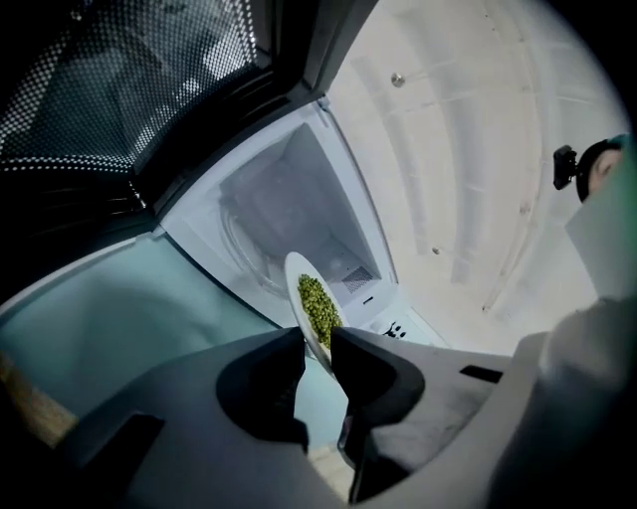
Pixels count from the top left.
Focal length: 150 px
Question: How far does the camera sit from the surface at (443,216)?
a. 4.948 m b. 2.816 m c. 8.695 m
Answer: b

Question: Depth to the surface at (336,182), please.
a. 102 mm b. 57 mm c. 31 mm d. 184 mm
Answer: d

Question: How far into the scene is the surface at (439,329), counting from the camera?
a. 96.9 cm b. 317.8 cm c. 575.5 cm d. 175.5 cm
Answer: b

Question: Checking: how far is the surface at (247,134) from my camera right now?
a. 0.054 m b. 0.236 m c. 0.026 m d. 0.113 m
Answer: d

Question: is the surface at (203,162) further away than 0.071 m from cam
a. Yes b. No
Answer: a

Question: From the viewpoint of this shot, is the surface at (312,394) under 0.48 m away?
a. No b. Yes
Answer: b

